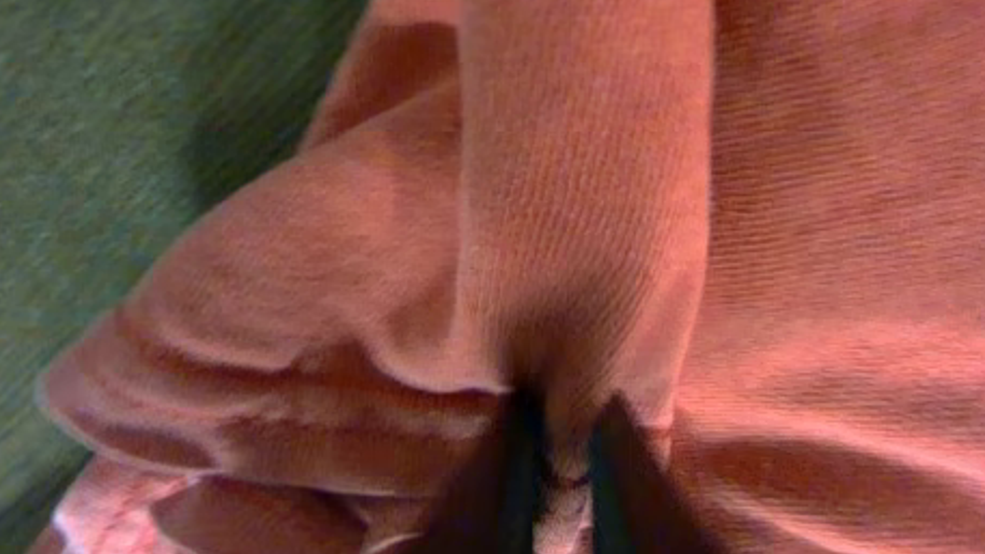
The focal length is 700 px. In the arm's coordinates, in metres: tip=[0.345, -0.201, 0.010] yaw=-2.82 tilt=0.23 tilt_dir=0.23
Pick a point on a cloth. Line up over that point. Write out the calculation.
Cloth: pixel (774, 160)
Where the gripper would land: (562, 424)
Error right in the picture ≈ 0.023 m
Error up in the picture ≈ 0.038 m
Picture right, in the arm's axes = (cos(yaw), sin(yaw)) = (cos(-2.82), sin(-2.82)) = (-0.949, -0.316)
Picture up, in the arm's axes = (-sin(yaw), cos(yaw)) = (0.316, -0.949)
Move = error right × picture right + error up × picture up = 0.023 × (-0.949, -0.316) + 0.038 × (0.316, -0.949) = (-0.010, -0.043) m
Goal = tip + move = (0.345, -0.201) + (-0.010, -0.043) = (0.335, -0.244) m
Length of the move = √((-0.010)² + (-0.043)²) = 0.044 m
Lined up to begin with (within 0.02 m)? 0.044 ≥ 0.02, so no
